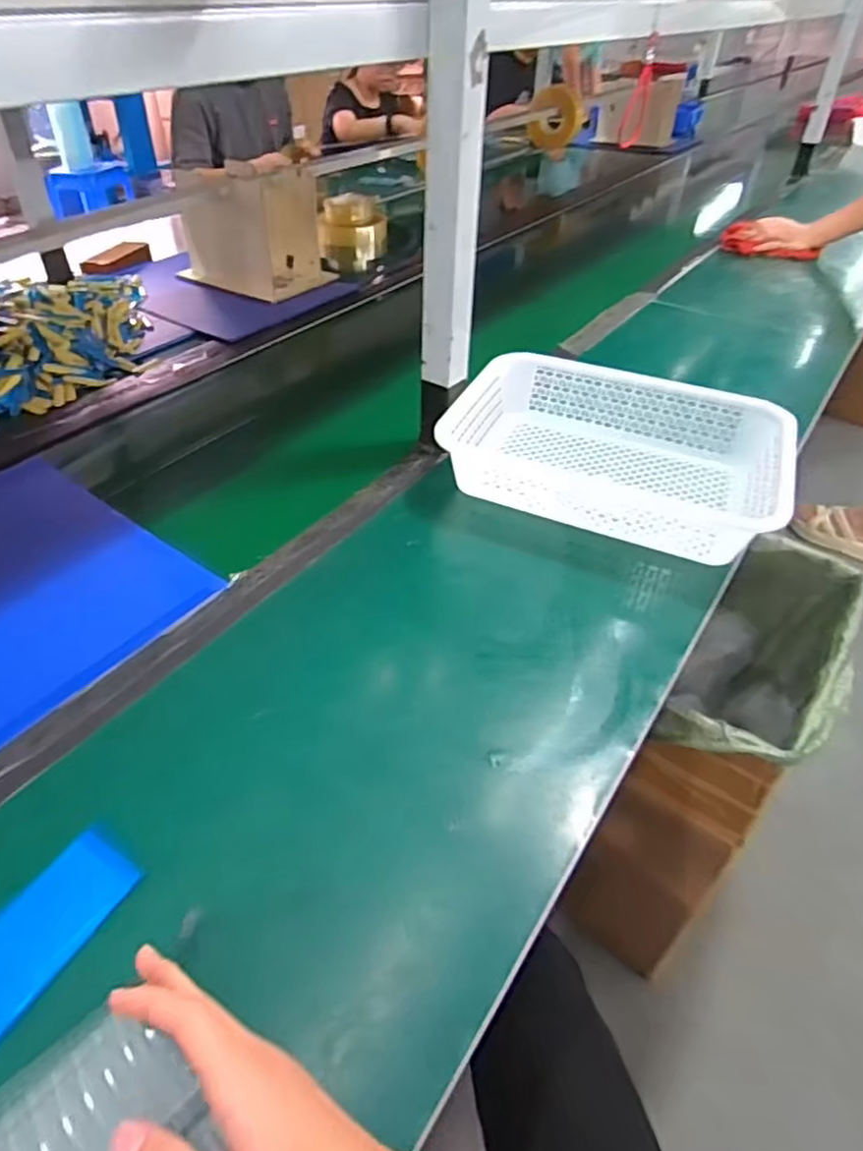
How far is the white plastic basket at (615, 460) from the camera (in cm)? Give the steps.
Endpoints: (438, 421), (794, 510)
Real span: about 44.3 cm
Apparent span = sqrt((794 - 438)^2 + (510 - 421)^2) = 367 px
Focal length: about 650 px
Depth = focal length * real span / apparent span = 650 * 44.3 / 367 = 78.5 cm
